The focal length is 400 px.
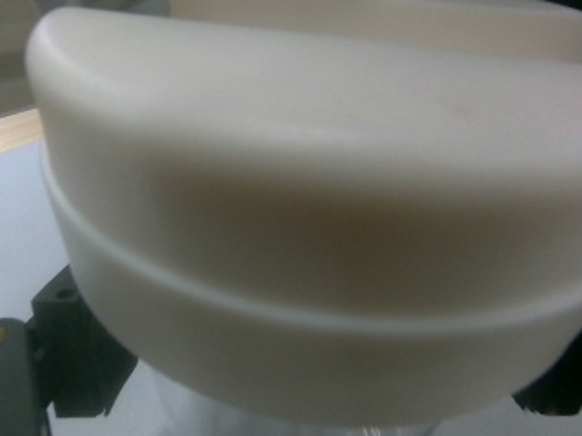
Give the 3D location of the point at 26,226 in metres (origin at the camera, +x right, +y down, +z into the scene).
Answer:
(-0.128, 0.004, 0.182)

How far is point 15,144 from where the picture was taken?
280mm

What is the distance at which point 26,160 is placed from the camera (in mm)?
224

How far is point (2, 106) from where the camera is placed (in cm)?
114.2

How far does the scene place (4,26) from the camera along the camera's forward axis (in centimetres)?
106.1

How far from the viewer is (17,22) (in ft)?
3.543

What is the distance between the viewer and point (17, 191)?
0.201 meters

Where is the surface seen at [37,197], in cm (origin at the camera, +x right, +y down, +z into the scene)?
(-13.4, -1.1, 19.9)

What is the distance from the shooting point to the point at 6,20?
1058 mm

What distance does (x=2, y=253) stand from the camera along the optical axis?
167mm

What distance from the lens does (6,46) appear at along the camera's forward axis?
1.084 meters
